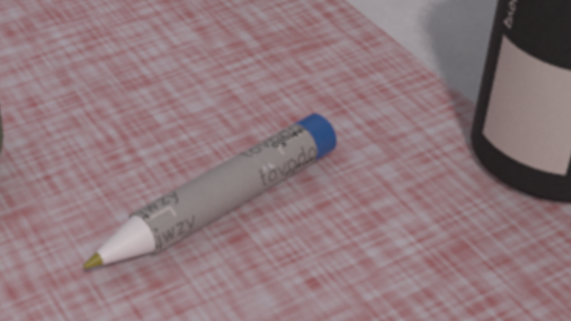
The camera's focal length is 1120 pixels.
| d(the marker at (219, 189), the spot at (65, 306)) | 2.9 in |
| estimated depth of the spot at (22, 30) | 21.1 in |
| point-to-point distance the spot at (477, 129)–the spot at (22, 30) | 8.7 in |
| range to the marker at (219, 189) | 17.1 in |
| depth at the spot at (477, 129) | 18.6 in |
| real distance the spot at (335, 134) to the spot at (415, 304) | 3.3 in |
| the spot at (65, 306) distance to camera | 16.0 in |
